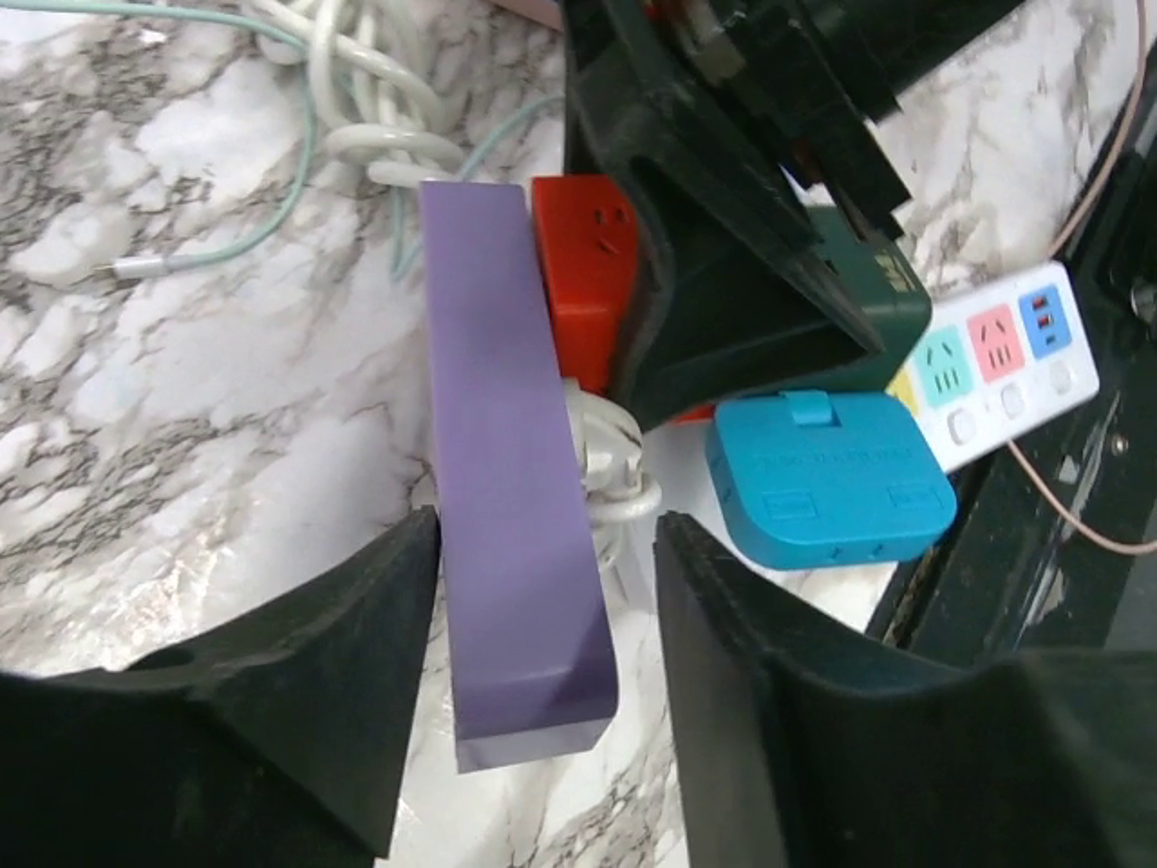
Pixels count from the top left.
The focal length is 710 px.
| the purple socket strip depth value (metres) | 0.132 |
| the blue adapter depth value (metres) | 0.199 |
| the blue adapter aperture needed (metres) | 0.065 |
